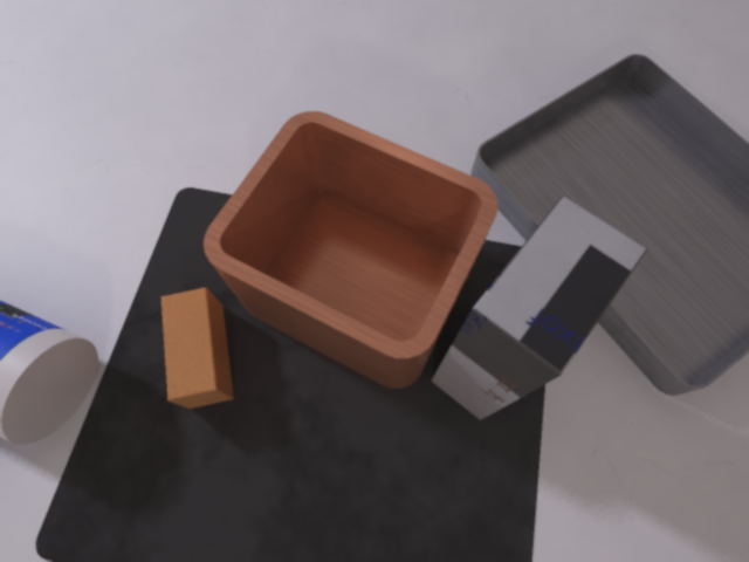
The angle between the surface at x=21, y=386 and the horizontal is 89°.
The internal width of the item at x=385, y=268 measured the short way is 9.9 cm.
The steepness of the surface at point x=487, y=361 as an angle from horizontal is 90°.
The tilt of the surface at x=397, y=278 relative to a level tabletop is 0°.
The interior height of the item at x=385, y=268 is 8.1 cm.
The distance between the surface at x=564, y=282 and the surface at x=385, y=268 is 17.3 cm.
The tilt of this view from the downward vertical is 22°.
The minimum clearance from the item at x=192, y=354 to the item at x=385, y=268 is 1.5 cm.
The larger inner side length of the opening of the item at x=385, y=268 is 12.1 cm.
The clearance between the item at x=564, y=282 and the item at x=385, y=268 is 0.9 cm.
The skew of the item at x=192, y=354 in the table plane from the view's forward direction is 12°.
